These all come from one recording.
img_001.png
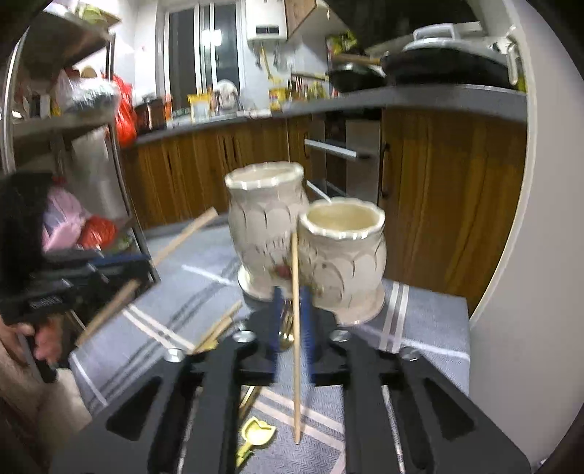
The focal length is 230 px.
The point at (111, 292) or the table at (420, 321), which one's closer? The point at (111, 292), it seems.
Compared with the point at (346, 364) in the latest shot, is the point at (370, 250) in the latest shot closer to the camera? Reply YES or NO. NO
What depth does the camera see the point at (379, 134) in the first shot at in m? About 0.52 meters.
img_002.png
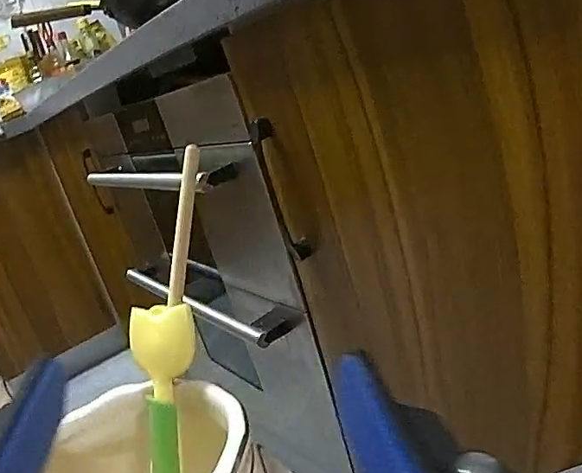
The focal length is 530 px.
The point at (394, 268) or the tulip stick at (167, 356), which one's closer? The closer one is the tulip stick at (167, 356).
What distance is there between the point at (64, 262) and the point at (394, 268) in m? Straight line: 1.25 meters.
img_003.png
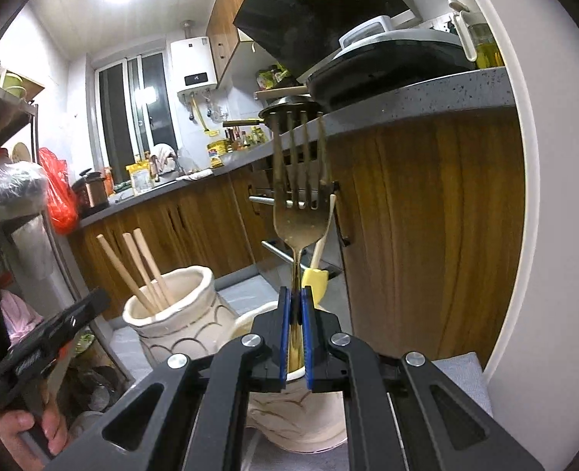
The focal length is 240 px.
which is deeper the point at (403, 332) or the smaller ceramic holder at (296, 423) The point at (403, 332) lies farther out.
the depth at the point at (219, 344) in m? Somewhere near 0.15 meters.
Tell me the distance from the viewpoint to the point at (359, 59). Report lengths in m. Close to 0.27 meters.
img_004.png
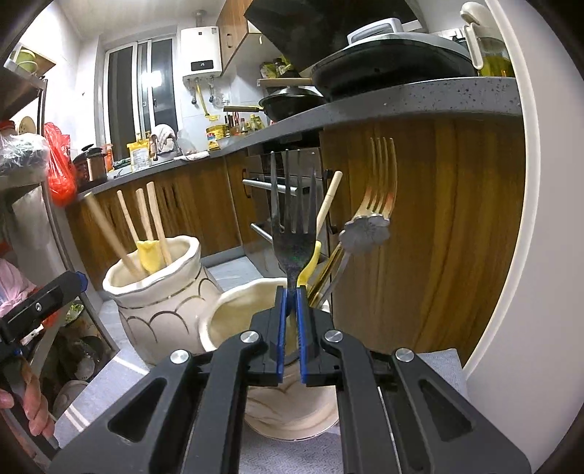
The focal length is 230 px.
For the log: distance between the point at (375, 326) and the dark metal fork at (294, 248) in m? My estimate is 0.47 meters.
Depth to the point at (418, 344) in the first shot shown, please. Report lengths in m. Looks like 0.20 meters.
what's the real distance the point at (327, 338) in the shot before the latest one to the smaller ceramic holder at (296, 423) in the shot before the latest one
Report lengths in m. Somewhere around 0.09 meters.
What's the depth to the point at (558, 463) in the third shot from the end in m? 0.39 meters, roughly.
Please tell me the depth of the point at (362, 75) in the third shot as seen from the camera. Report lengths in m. It's 0.28 meters away.
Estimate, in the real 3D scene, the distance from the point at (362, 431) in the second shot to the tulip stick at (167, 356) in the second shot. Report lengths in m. About 0.08 meters, straight-line.
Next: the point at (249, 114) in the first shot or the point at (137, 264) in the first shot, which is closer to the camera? Going with the point at (137, 264) in the first shot.
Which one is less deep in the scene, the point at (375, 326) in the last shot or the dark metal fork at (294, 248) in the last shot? The dark metal fork at (294, 248) in the last shot is nearer the lens.
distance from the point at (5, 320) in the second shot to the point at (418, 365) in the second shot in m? It's about 1.29 meters.
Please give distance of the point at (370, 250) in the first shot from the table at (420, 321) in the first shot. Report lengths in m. 0.13 meters
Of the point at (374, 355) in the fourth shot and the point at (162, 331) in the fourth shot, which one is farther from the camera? I think the point at (162, 331) in the fourth shot.
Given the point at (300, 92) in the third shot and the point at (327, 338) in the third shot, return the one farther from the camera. The more distant is the point at (300, 92) in the third shot.
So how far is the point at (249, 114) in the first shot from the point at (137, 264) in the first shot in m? They're about 1.43 meters apart.
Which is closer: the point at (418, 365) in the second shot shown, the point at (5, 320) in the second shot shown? It looks like the point at (418, 365) in the second shot shown is nearer.
